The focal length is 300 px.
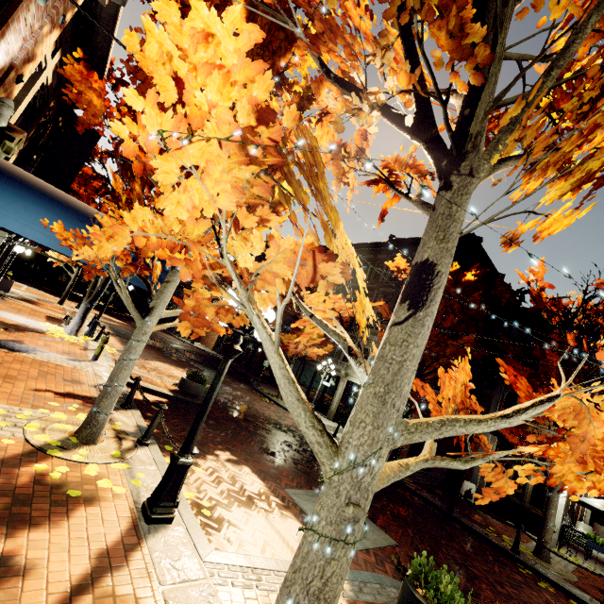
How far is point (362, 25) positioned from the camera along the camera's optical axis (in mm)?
2566

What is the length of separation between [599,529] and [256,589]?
24.7 meters

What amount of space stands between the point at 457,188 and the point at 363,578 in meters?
5.94

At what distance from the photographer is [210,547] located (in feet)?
13.6

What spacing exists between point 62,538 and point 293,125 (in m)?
4.82

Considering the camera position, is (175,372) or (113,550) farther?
(175,372)

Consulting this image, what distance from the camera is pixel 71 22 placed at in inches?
217

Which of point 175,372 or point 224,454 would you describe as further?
point 175,372

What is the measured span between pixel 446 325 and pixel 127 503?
13012 millimetres

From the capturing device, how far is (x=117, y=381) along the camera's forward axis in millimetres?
5727

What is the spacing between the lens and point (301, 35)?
213 cm

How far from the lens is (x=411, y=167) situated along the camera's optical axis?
3697 millimetres

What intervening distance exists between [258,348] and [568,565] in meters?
24.6

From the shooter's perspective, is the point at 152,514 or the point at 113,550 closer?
the point at 113,550

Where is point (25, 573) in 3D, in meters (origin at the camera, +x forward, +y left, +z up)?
(2.88, 2.64, -2.59)

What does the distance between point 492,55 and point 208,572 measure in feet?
18.9

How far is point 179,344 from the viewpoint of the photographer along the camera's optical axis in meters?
29.7

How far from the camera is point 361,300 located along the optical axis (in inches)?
113

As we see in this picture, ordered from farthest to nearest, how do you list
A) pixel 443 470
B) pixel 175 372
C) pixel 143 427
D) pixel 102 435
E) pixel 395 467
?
1. pixel 443 470
2. pixel 175 372
3. pixel 143 427
4. pixel 102 435
5. pixel 395 467

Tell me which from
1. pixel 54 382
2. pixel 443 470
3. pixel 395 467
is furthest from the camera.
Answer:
pixel 443 470

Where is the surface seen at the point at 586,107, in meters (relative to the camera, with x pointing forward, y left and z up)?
(2.68, -2.52, 1.73)

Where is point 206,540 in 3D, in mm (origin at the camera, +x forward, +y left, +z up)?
(4254, 1349, -3357)

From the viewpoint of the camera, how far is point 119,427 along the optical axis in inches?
260
